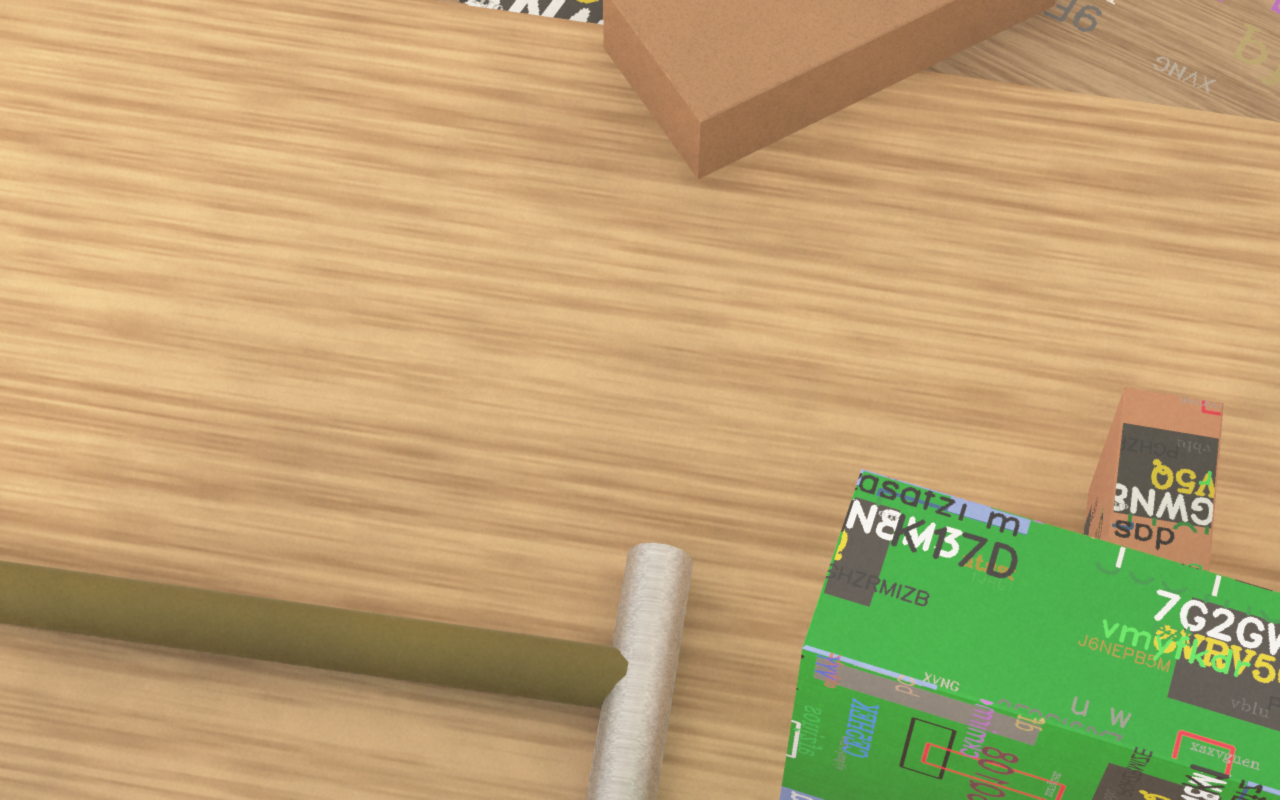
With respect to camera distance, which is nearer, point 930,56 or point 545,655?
point 545,655

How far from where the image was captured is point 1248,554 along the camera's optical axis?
1.04 m

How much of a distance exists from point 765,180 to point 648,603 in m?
0.23

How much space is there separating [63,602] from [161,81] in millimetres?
274

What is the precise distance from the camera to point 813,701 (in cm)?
70.9

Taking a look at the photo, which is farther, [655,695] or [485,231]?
[485,231]

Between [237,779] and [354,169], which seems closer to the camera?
[237,779]

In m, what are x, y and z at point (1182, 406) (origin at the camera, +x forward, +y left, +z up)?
(0.971, -0.209, -0.002)

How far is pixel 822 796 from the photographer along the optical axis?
76.8cm

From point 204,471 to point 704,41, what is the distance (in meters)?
0.29

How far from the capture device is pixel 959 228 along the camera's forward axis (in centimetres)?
111.6

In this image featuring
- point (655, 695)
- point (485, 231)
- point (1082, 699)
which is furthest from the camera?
point (485, 231)

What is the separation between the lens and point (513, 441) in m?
1.06

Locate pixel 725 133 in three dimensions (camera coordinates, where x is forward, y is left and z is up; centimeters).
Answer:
(110.8, -3.8, 11.7)

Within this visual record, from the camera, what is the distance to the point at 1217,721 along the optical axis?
26.36 inches

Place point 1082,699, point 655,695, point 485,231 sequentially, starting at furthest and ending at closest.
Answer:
point 485,231 → point 655,695 → point 1082,699

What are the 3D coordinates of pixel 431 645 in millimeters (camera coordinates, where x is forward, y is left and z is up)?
(990, 82, -96)

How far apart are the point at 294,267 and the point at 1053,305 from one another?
33.2cm

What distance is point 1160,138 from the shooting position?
3.741 ft

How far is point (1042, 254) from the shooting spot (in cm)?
111.0

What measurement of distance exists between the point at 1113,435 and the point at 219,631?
1.181 ft

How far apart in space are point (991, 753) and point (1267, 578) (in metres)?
0.37

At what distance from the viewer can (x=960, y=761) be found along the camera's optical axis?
2.332ft
